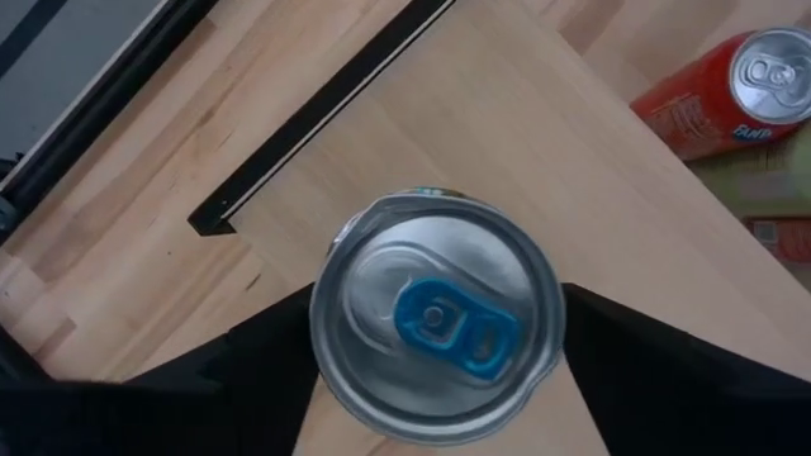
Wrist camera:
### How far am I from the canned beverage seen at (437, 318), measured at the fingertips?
0.7 inches

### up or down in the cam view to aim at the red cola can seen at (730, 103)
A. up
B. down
A. up

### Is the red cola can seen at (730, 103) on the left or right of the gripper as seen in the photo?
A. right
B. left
A. right

